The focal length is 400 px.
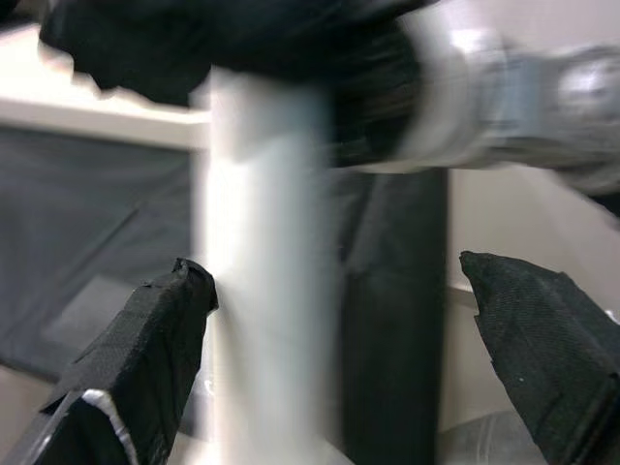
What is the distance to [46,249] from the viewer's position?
1.077ft

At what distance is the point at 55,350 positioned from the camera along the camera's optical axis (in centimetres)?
26.3

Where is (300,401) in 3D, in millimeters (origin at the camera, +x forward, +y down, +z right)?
(103, 44, -4)

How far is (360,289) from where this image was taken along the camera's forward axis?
1.018 feet

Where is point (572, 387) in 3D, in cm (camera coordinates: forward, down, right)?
(6.7, 2.6, 4.3)

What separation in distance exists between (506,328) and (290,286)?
0.050 m

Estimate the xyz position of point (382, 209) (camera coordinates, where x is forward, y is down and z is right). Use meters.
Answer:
(0.389, -0.024, 0.063)

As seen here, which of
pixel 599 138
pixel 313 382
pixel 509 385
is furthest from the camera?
pixel 599 138

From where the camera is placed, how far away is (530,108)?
155mm

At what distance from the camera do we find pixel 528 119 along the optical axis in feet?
0.510

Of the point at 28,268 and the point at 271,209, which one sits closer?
the point at 271,209

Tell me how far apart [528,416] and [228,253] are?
7.4 centimetres

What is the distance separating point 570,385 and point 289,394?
0.207 feet

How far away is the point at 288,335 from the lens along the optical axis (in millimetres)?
101

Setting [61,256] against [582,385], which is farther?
[61,256]

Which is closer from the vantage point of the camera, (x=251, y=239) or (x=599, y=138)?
(x=251, y=239)

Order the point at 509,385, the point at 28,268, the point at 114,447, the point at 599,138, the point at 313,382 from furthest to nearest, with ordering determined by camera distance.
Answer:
the point at 28,268, the point at 599,138, the point at 313,382, the point at 509,385, the point at 114,447

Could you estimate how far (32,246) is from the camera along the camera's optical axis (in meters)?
0.330

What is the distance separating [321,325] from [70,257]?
0.988ft

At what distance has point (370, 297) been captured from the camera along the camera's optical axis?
0.304m

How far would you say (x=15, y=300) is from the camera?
0.289 m

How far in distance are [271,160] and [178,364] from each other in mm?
53

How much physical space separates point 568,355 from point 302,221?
62mm
